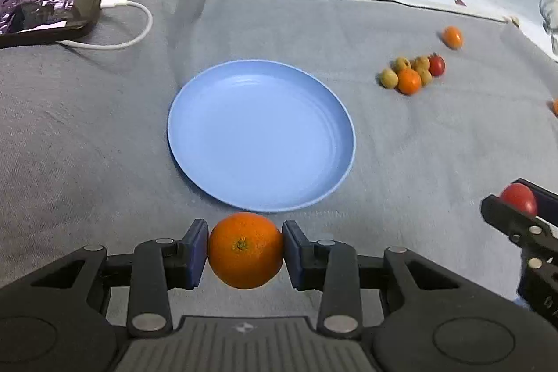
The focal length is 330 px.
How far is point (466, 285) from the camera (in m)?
0.07
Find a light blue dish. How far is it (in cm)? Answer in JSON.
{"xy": [257, 131], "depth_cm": 35.5}
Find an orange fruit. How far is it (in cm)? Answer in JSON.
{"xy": [245, 246], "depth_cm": 12.7}
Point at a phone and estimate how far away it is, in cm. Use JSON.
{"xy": [59, 10], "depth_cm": 21.2}
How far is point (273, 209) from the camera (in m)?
0.29
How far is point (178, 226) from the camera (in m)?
0.28
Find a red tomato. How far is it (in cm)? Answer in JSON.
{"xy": [515, 194], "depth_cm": 14.9}
